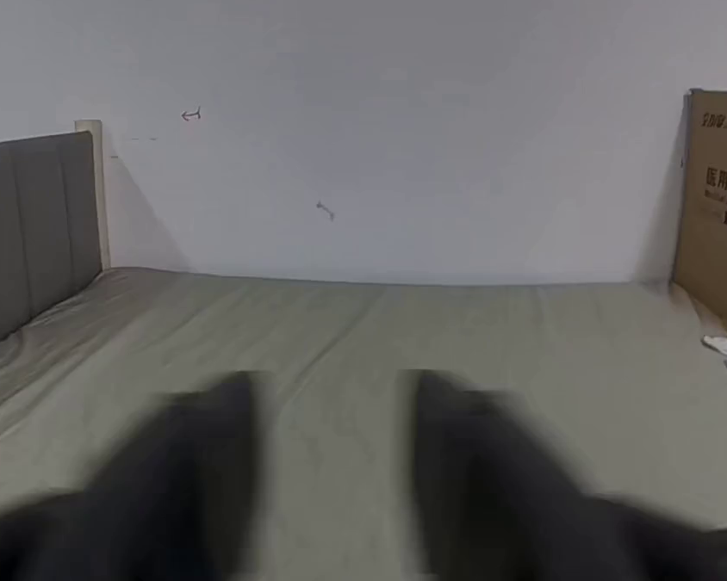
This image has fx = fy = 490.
Camera-wise, the surface at column 38, row 408 or the surface at column 477, row 161, which is closer?
Answer:
The surface at column 38, row 408.
Estimate how far from the lens the surface at column 651, row 237 is. (in millimeters)
Answer:
1141 millimetres.
Checking: how far is the surface at column 133, row 262 from my camera right now? (in millimeters)
Answer:
1216 millimetres.
